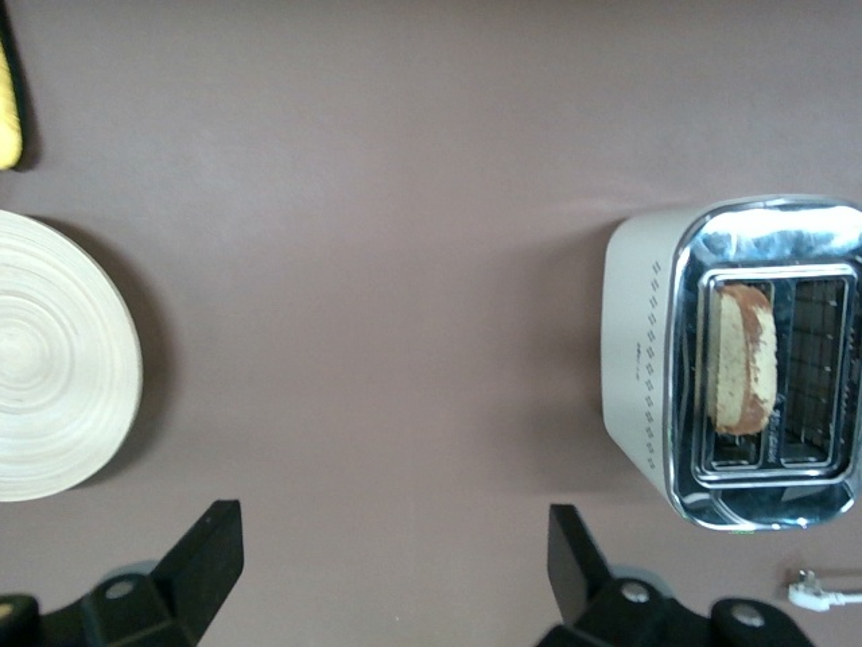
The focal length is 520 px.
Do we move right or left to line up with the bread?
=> right
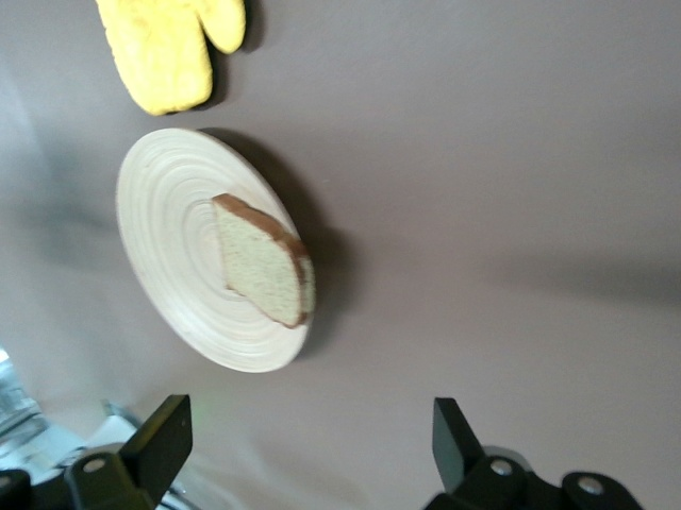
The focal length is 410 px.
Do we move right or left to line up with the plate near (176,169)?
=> left
